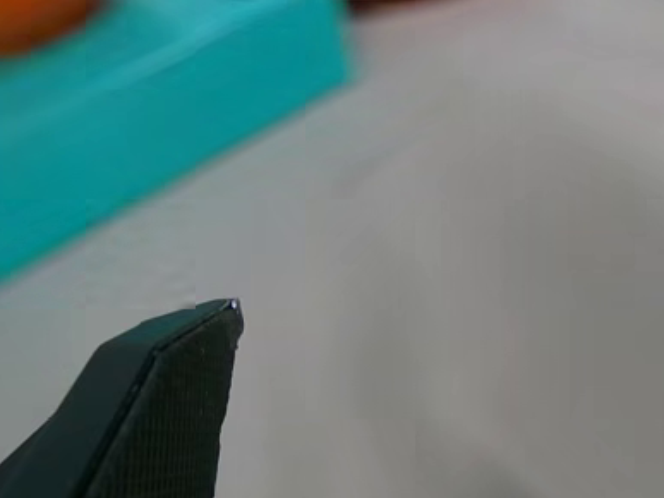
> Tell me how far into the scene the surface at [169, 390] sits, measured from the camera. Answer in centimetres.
approximately 7.6 centimetres
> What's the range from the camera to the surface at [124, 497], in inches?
approximately 2.6 inches
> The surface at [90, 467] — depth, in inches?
approximately 2.5 inches
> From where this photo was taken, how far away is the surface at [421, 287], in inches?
approximately 7.7 inches
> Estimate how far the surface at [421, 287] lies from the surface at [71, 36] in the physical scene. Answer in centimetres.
approximately 15.7 centimetres
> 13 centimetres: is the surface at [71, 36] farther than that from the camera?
yes
